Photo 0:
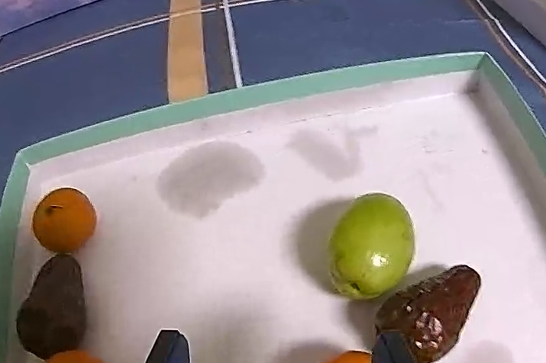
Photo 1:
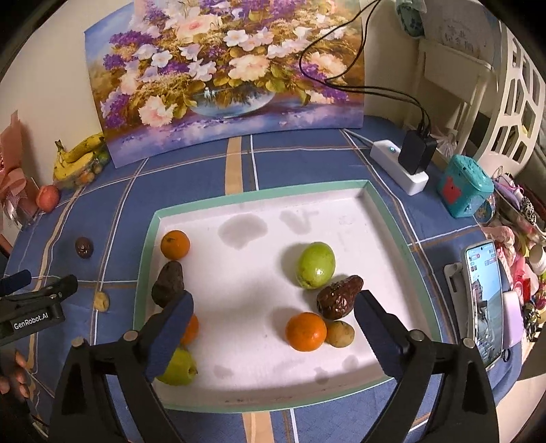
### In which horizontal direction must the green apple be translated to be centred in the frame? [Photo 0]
left

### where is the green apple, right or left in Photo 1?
left

